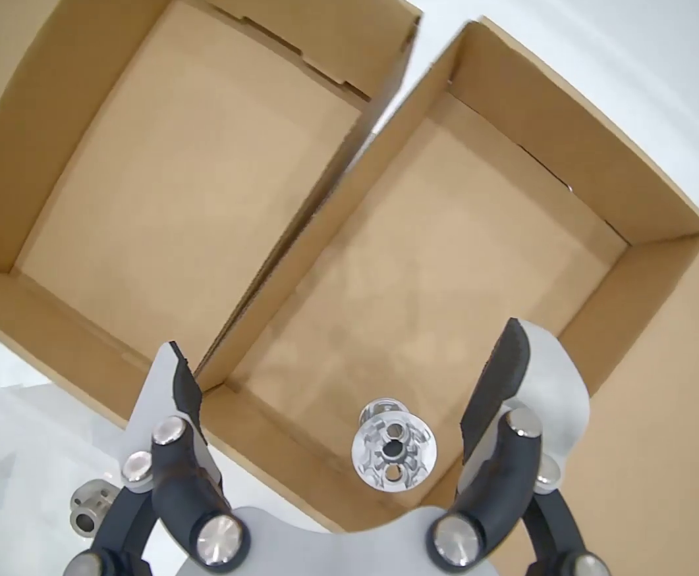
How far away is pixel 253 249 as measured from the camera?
271 millimetres

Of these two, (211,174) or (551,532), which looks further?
(211,174)

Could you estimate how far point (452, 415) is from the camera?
0.26 metres

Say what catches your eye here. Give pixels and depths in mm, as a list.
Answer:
- open brown cardboard box [442, 257]: 264 mm
- silver toothed metal hub [392, 451]: 208 mm

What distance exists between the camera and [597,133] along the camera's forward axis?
0.21m

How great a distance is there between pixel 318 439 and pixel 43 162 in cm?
31.7

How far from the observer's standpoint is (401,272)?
265mm

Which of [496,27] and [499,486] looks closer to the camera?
[499,486]

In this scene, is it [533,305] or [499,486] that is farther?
[533,305]

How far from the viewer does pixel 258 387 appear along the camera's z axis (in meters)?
0.27

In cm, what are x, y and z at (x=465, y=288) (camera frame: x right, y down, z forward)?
(9.6, 0.2, 26.4)

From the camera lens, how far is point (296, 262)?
0.23 metres

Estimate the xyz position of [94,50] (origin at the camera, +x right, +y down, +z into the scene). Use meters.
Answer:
(-0.195, -0.182, 0.235)

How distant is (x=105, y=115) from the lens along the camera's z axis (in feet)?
0.89

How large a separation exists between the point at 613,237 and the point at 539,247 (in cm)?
6.7

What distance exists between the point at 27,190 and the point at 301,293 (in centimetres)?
23.4

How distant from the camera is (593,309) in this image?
0.25 metres

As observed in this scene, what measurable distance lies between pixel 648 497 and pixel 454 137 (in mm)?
298
